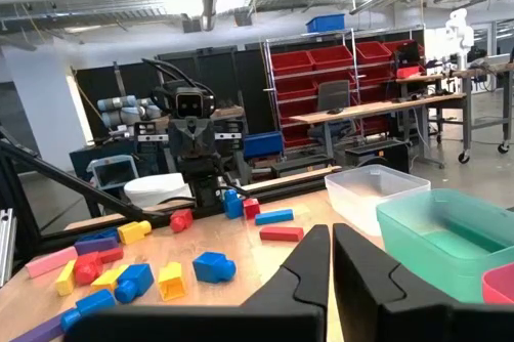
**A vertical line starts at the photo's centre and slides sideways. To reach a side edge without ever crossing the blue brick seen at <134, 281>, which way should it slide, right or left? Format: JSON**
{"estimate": "right"}

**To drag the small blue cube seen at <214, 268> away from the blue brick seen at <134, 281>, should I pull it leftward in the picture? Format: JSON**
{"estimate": "no"}

